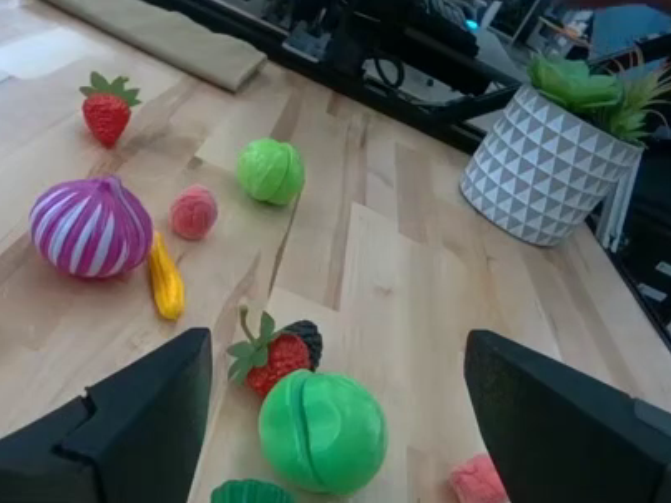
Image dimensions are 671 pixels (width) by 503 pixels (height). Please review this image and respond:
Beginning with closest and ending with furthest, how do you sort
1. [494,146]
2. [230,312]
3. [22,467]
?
[22,467] → [230,312] → [494,146]

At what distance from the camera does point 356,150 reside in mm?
576

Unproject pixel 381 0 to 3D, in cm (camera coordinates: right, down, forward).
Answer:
(5.5, -31.1, 67.4)

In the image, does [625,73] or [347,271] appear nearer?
[347,271]

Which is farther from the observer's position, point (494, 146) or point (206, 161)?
point (494, 146)

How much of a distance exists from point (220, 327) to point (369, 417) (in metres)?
0.10

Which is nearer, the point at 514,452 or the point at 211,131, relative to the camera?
the point at 514,452

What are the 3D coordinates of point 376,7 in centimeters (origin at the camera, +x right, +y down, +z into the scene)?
(5.0, -30.7, 68.3)

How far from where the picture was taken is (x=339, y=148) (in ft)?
1.83

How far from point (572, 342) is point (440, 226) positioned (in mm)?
152

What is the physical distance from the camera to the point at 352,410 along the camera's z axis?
21.2 centimetres

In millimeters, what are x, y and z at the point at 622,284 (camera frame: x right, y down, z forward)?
(304, 36, 596)

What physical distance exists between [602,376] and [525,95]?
0.959 ft

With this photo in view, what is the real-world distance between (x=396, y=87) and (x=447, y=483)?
1.797ft

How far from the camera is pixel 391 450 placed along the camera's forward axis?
0.27 m

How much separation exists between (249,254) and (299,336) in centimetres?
10.9

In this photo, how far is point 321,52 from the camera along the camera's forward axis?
0.73 m

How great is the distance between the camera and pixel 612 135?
0.56 m

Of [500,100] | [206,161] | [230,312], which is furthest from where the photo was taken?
[500,100]

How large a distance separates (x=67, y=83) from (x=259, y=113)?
0.18m

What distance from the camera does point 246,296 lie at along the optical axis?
31.3cm

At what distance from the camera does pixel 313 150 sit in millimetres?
526

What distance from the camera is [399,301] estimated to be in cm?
38.2
